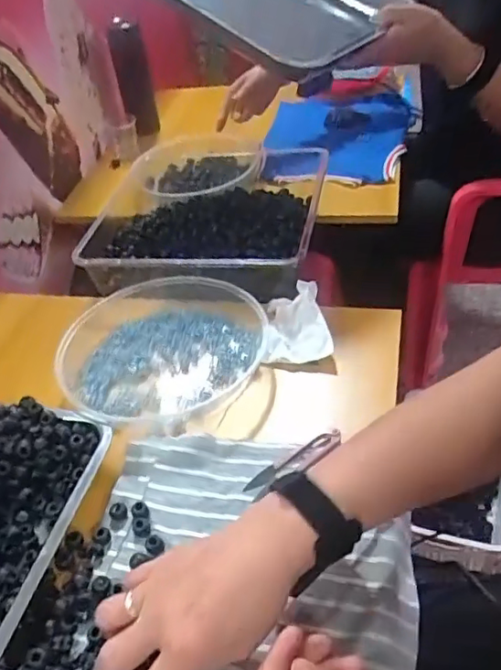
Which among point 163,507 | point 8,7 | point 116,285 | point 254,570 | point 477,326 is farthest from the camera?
point 477,326

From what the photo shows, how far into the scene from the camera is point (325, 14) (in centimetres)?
84.5

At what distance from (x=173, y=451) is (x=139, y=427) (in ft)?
0.14

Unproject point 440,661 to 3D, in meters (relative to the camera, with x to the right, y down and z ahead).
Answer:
(0.146, 0.250, 0.444)

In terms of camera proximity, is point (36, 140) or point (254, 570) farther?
point (36, 140)

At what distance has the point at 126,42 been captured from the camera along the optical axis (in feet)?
3.57

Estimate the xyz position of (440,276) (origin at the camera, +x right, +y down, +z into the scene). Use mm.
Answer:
(355, -108, 1115)

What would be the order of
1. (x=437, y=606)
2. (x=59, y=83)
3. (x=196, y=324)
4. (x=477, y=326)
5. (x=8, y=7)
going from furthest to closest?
(x=477, y=326) → (x=59, y=83) → (x=8, y=7) → (x=196, y=324) → (x=437, y=606)

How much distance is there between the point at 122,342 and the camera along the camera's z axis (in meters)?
0.68

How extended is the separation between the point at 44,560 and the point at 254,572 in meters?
0.19

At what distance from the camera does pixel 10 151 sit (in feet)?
3.01

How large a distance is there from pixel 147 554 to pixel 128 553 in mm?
21

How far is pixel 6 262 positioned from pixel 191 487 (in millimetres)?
570

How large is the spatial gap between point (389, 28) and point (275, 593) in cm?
69.3

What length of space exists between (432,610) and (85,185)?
3.027ft

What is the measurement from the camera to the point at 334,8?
0.84 m

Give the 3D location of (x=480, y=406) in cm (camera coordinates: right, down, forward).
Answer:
(14.8, 4.7, 38.1)

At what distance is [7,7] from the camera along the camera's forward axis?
89.3cm

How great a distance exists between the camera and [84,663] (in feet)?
1.32

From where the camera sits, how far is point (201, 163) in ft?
3.48

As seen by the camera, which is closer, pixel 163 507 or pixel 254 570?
pixel 254 570

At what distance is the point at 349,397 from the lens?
73.6 centimetres
